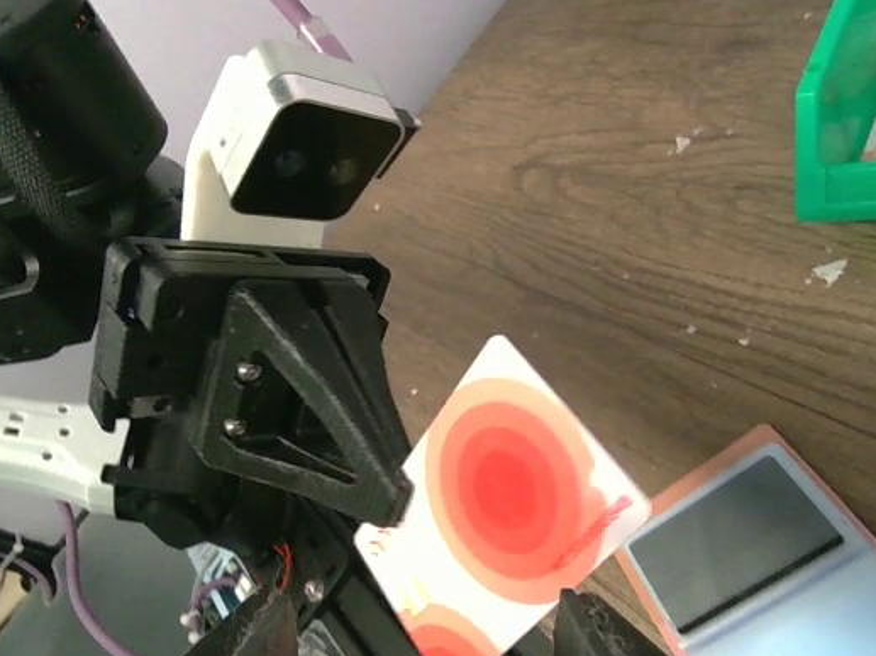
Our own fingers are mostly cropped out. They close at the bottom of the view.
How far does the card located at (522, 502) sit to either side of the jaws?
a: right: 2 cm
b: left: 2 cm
a: right: 2 cm

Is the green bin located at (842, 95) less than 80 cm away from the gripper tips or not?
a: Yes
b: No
a: Yes

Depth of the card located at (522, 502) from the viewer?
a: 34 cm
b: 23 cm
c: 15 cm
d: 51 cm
c: 15 cm

